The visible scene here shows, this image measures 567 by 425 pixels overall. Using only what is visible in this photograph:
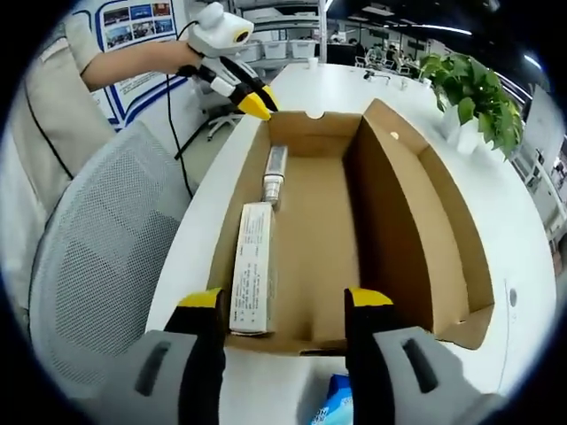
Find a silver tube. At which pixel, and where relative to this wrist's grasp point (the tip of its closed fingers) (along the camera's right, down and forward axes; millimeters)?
[275,174], offset (-24, -102, 124)

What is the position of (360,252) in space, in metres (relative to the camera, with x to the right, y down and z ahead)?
(0.089, 0.051, 0.202)

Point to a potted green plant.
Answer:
[474, 85]

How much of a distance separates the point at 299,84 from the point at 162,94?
1.43 metres

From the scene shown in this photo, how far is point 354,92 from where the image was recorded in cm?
57.9

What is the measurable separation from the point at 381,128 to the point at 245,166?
0.716 feet

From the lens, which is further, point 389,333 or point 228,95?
point 228,95

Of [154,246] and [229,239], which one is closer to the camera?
[229,239]

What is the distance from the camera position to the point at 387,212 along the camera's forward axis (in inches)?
6.75

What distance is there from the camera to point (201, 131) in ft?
6.66

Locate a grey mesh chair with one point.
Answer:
[97, 257]

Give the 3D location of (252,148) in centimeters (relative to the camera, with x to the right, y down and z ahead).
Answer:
(-3.7, -7.2, 21.0)

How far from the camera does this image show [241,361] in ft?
0.45

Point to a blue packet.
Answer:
(332, 403)

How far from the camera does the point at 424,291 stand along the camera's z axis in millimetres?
96

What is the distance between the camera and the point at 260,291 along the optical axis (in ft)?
0.41

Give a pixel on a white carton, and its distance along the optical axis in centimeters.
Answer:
[252,279], 13.2 centimeters

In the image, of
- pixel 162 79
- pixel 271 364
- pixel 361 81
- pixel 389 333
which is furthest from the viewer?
pixel 162 79

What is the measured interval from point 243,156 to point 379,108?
0.835 feet

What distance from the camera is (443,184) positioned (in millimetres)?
220

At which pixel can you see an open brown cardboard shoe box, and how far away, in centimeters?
(314, 239), 21.9 centimeters

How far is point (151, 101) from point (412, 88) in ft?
6.60

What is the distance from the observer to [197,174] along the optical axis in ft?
5.00
